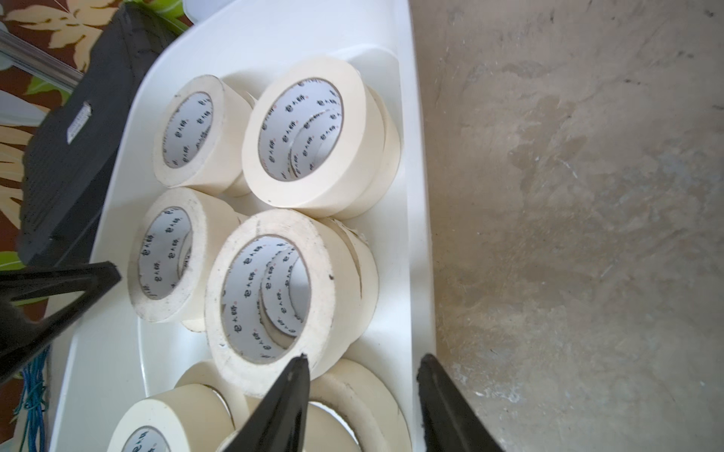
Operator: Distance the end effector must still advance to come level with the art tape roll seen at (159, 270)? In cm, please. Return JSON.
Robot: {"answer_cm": 14.5}
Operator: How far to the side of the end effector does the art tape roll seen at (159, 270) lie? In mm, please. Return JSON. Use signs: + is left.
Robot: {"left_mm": 203}
